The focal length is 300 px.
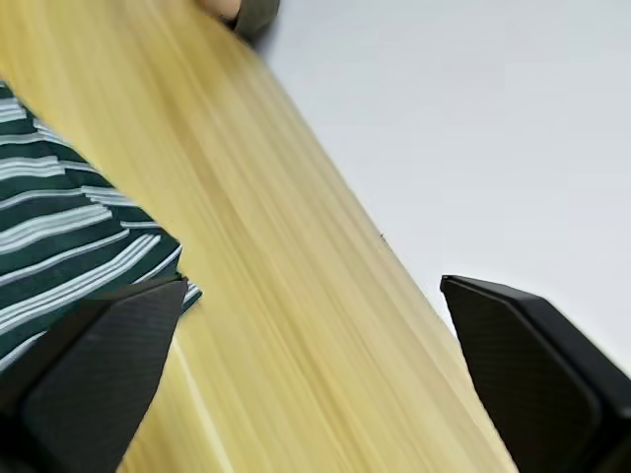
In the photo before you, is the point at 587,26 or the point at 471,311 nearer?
the point at 471,311

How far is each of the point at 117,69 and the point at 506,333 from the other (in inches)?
16.37

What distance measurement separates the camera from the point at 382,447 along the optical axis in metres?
0.269

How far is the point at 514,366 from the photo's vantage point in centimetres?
6.6

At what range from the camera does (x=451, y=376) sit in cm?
50.0

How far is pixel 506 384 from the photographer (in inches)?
2.69

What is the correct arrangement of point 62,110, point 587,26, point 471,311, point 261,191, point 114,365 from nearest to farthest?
point 114,365, point 471,311, point 62,110, point 261,191, point 587,26

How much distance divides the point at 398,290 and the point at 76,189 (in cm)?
49.7

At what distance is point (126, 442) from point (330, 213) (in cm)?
50.0

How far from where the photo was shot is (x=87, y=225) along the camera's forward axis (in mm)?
188

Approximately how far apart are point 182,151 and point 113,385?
1.003ft

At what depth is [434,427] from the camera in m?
0.357

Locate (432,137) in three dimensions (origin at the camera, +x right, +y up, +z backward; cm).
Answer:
(26.3, 26.3, -66.6)

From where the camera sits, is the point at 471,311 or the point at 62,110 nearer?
the point at 471,311

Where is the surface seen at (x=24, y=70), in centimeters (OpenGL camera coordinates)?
(-22.2, 14.2, -22.3)

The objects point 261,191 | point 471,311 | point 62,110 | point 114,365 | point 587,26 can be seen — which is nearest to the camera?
point 114,365

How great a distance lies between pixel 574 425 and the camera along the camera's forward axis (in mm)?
50

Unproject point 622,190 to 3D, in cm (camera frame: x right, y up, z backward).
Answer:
(51.0, 10.8, -48.7)

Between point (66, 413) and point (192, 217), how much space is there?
0.777 ft

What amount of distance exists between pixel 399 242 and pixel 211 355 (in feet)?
1.905

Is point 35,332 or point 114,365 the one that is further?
point 35,332

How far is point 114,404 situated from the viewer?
0.204ft

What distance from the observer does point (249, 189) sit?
0.373 meters
